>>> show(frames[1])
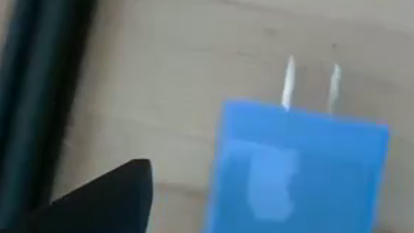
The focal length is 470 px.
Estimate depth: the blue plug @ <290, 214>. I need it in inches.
5.0 in
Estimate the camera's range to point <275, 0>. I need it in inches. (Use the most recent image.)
6.2 in
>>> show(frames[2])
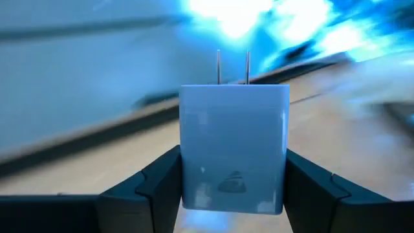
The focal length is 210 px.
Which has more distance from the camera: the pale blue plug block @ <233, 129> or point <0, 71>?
point <0, 71>
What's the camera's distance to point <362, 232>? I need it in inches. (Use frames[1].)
4.9 in
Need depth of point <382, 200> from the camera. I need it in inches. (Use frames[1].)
5.7 in
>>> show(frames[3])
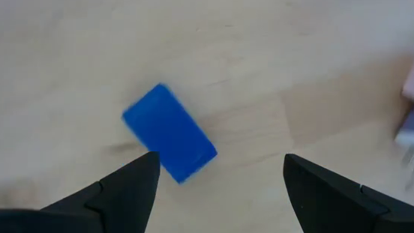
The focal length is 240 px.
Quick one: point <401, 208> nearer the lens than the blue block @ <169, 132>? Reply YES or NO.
YES
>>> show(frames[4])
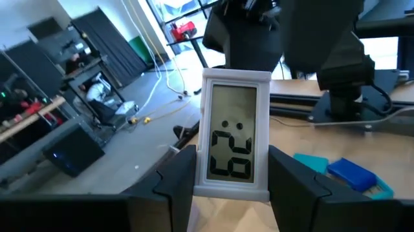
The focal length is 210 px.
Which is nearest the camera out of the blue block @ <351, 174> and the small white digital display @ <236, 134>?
the small white digital display
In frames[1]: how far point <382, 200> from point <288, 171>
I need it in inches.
1.5 in
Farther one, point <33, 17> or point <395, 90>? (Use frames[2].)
point <33, 17>
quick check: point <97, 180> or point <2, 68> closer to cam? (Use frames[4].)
point <97, 180>
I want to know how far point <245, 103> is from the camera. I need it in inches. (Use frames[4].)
4.2 in
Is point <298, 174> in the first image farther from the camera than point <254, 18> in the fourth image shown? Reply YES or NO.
NO
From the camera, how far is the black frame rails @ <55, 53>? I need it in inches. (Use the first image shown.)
6.4 in
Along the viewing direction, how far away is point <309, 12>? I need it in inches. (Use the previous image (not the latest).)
7.5 in
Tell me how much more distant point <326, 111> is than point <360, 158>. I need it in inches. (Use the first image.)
1.1 in
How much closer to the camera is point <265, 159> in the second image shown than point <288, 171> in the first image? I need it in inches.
1.6 in
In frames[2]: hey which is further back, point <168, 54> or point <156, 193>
point <168, 54>
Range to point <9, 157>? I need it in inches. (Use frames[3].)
6.4 in
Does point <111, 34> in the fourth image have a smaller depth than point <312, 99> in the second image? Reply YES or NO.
NO
